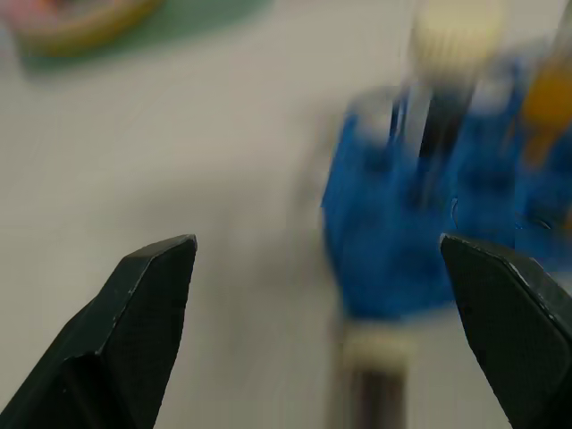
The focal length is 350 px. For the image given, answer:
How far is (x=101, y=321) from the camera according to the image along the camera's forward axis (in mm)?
61

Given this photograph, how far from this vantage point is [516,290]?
0.069 m

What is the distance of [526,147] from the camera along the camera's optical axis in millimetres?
199

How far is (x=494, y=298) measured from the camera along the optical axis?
0.076 m

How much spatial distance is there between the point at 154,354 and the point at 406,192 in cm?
15.8

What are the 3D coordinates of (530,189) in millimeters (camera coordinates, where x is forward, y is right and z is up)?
(186, 129, 13)

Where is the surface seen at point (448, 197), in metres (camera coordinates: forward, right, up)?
(0.190, 0.087, 0.009)

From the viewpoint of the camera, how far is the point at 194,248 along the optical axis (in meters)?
0.101

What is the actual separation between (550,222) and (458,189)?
45 mm

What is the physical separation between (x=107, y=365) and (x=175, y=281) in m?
0.030

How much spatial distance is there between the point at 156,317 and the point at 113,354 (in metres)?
0.015

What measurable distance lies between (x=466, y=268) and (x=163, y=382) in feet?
0.250

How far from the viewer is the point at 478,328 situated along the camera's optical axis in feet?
0.271

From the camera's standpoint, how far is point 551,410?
61 millimetres

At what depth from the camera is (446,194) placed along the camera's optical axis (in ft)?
0.625

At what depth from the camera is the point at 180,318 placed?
88 mm

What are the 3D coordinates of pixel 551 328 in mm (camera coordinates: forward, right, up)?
(60, 46, -20)

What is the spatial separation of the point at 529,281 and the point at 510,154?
0.160 metres
